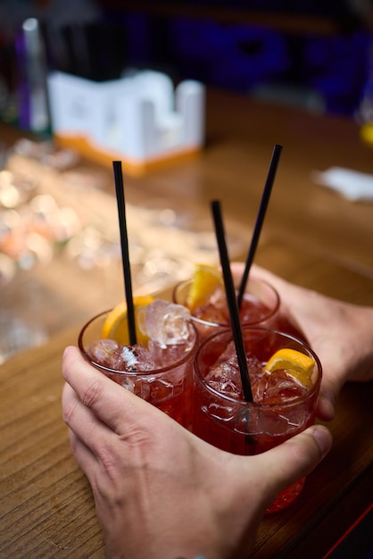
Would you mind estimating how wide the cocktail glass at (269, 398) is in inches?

3.5 inches, roughly.

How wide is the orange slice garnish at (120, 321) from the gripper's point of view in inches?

Around 1.7 inches, I'd say.

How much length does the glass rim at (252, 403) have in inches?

About 3.2 inches.

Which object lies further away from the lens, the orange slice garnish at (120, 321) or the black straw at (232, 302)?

It's the orange slice garnish.

